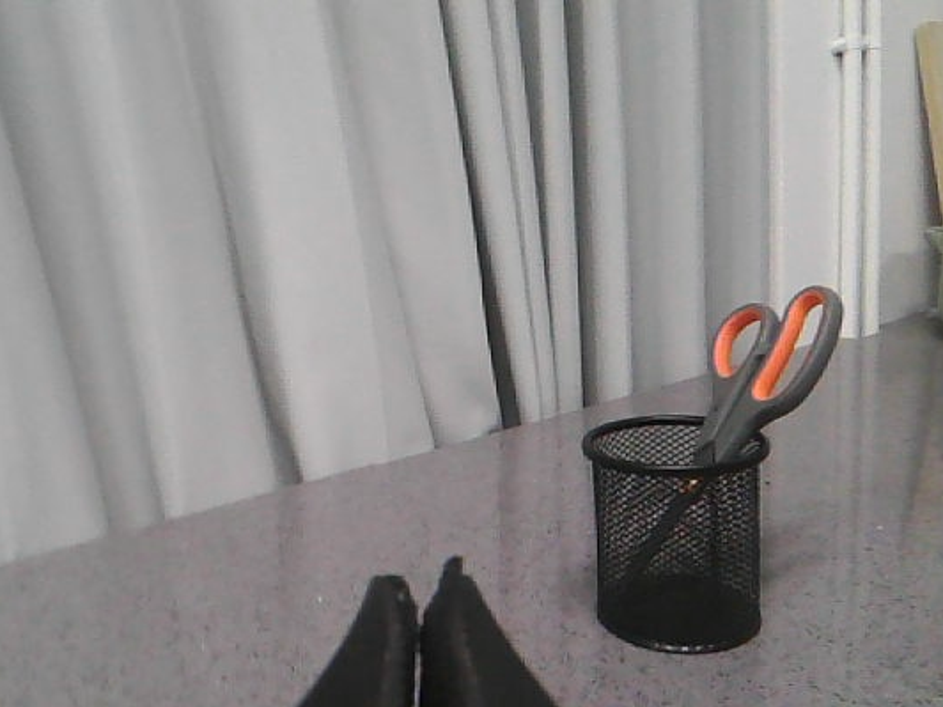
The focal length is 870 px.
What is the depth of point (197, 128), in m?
0.629
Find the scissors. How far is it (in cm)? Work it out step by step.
Location: (748, 399)
Endpoints: (711, 368), (814, 386)
Span in the image = sqrt((814 - 711)^2 + (386 - 368)^2) = 105 px
Actual span: about 5.6 cm
Depth = focal length * actual span / span in the image = 870 * 5.6 / 105 = 46.4 cm
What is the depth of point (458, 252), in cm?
79.1
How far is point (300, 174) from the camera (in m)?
0.663
